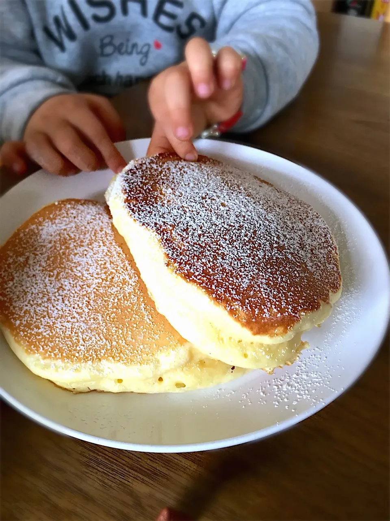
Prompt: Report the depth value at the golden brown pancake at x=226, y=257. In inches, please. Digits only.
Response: 9.7

